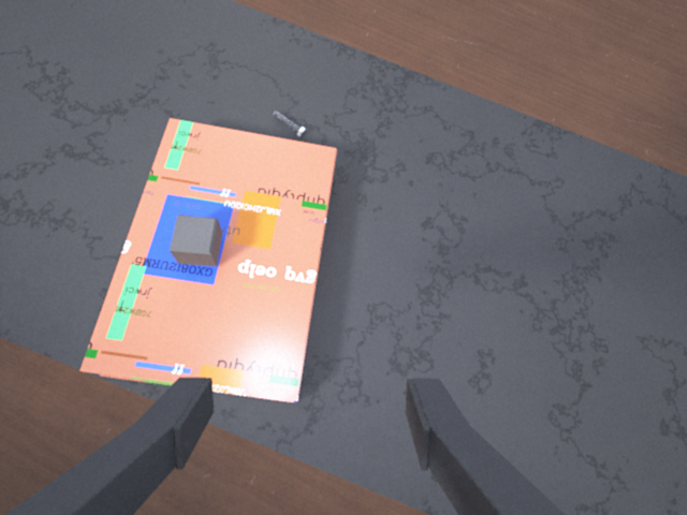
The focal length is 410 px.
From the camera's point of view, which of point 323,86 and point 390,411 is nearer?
point 390,411

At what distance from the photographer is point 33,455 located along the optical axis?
241mm

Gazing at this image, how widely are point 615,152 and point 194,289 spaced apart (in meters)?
0.38

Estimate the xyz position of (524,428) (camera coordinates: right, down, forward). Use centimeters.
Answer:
(12.3, 11.6, 28.1)

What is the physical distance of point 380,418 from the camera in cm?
27.2

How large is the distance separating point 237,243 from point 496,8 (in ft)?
1.24

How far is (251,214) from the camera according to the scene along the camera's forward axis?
0.931 ft

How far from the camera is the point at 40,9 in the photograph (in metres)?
0.36

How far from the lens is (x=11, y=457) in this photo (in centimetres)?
24.0

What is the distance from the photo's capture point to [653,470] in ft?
0.92

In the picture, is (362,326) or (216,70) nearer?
(362,326)

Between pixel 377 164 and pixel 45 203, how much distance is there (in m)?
0.25

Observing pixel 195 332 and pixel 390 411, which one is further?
pixel 390 411

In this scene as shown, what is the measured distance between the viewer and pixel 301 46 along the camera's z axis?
382mm

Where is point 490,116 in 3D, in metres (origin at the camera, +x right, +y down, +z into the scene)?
(0.134, -0.129, 0.380)

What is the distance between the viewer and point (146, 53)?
357 millimetres

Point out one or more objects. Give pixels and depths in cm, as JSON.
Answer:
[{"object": "book", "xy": [250, 280], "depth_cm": 26.6}, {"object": "bolt", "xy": [290, 124], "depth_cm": 34.2}, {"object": "block", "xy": [196, 240], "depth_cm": 24.6}]

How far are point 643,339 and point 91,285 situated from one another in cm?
40.3
